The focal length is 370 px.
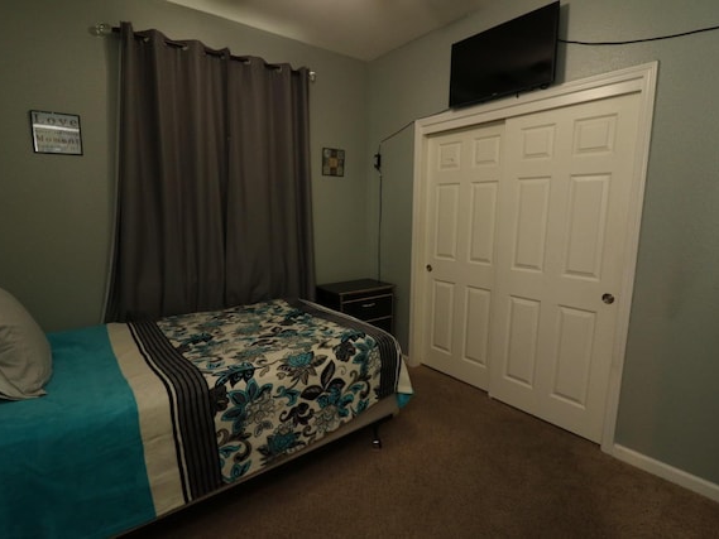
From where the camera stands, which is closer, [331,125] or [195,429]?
[195,429]

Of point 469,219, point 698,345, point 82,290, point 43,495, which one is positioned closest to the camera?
point 43,495

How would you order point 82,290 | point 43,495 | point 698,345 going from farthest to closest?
point 82,290, point 698,345, point 43,495

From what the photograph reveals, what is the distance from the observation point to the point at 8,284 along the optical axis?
82.6 inches

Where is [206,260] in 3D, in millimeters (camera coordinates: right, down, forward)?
(-1098, -63, 2620)

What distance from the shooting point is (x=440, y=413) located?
256 cm

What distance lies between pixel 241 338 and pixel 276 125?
1726 millimetres

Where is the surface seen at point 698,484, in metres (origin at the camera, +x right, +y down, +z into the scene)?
(1.67, 1.06, 1.88)

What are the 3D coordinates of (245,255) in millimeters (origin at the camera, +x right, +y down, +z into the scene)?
(-868, -106, 2791)

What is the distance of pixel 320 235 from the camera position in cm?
333

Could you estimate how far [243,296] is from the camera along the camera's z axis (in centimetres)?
282

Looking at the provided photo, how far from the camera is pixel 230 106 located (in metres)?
2.62

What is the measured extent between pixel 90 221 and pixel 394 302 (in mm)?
2414

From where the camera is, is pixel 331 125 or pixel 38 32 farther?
pixel 331 125

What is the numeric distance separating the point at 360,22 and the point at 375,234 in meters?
1.71

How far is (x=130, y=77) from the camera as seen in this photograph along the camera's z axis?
87.6 inches

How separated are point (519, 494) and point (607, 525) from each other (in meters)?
0.35

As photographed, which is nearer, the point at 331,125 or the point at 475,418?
the point at 475,418

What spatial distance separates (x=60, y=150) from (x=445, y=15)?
265cm

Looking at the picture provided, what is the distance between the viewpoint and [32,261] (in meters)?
2.15

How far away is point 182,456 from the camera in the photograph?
4.84 feet

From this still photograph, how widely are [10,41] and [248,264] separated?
1.82 meters

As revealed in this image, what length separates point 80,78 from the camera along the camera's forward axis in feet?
7.14
